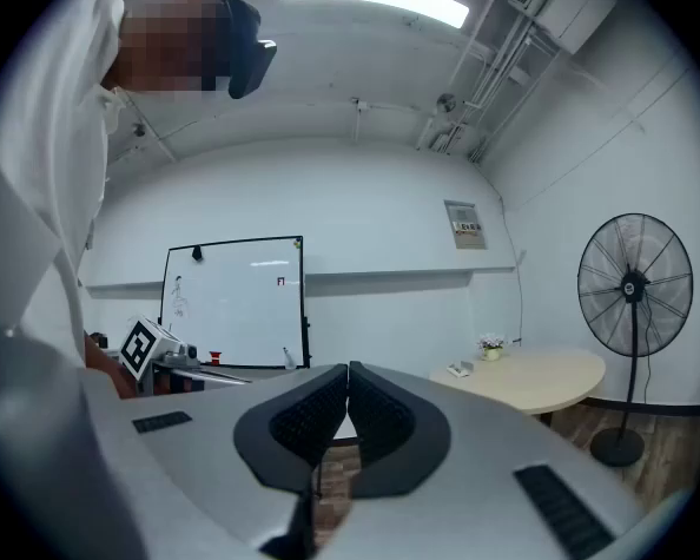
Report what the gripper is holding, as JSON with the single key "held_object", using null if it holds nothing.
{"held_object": null}

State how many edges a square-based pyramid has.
A square-based pyramid has eight edges.

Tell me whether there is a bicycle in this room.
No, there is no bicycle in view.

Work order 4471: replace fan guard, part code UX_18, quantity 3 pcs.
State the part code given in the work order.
The part code is UX_18.

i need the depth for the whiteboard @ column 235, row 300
Roughly 1.13m.

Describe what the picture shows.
A wide-angle view past a gripper's black jaws shows a white-walled room with a whiteboard, a light-coloured table with a small flower pot, a black standing fan, and a person in white on the left.

